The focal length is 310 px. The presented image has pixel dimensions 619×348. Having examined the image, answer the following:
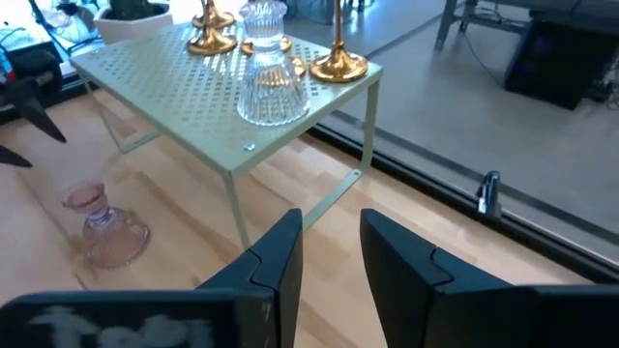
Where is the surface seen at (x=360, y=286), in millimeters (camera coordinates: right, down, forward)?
(55, 121, 330)

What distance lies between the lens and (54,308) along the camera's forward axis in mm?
33

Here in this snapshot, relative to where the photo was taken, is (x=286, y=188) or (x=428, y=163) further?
(x=428, y=163)

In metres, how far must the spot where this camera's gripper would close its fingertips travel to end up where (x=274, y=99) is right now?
0.190

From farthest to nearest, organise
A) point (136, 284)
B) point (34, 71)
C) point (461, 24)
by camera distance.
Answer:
point (461, 24) > point (34, 71) > point (136, 284)

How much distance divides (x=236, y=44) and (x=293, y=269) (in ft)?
1.304

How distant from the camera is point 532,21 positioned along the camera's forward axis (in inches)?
75.91

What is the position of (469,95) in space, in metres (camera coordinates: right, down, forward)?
(1.150, -0.549, 2.225)

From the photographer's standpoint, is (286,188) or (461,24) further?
(461,24)

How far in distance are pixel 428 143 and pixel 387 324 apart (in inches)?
75.12

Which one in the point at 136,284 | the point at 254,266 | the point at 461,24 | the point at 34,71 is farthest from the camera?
the point at 461,24

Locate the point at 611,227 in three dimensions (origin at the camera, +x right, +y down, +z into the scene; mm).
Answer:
(1361, 249, 1394)

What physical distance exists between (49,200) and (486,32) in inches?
140.79

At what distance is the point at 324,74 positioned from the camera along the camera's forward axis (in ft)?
1.110

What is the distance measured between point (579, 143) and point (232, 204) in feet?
7.473

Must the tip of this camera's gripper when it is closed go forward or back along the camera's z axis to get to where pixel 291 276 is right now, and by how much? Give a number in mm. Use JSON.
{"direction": "back", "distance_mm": 36}

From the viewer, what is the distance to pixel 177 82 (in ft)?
1.128

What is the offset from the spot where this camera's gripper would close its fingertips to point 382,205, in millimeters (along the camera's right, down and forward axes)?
(87, 25, 302)

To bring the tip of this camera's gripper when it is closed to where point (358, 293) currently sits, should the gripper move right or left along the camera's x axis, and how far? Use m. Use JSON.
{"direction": "right", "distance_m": 0.041}

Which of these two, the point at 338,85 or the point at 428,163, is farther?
the point at 428,163

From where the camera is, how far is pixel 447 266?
6.6 cm

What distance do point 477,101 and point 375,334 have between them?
227.6cm

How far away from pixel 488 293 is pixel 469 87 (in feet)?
8.589

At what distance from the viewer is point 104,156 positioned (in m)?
0.486

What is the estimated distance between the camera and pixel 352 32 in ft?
10.053

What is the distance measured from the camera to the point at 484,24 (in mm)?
2552

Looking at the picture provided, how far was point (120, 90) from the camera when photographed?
1.088 feet
